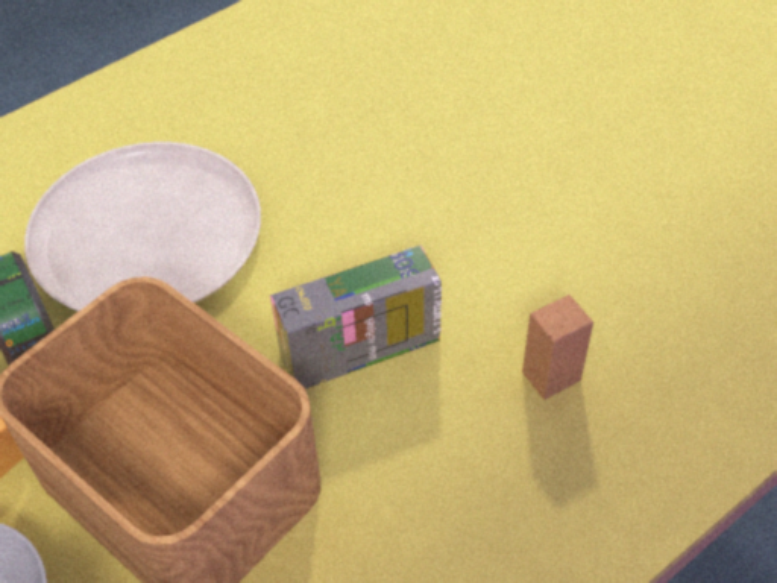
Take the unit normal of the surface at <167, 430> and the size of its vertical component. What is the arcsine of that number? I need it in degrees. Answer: 90°.
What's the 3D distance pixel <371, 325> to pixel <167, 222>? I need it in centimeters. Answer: 21 centimetres.
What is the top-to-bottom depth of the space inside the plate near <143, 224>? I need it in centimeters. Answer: 1 centimetre.
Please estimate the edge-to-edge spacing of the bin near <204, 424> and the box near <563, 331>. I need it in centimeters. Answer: 15 centimetres.
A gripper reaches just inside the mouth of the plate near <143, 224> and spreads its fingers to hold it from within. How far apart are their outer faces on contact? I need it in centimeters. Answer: 17 centimetres.
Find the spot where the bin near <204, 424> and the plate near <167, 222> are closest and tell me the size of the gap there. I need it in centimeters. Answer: 3 centimetres.
